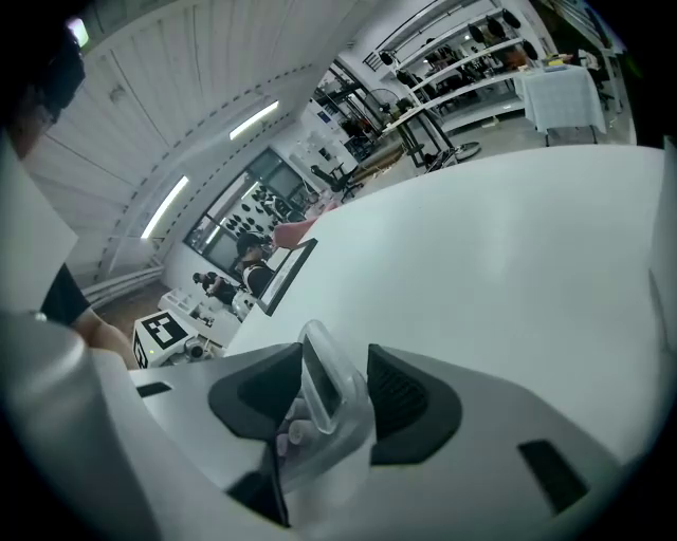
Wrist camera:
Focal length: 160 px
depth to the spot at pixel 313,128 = 384 centimetres
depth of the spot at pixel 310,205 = 424 centimetres
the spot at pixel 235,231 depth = 382 centimetres
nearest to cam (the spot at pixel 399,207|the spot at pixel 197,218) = The spot at pixel 399,207
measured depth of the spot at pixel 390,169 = 287 centimetres
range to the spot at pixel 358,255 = 22 centimetres
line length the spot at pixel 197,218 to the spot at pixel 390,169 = 482 centimetres
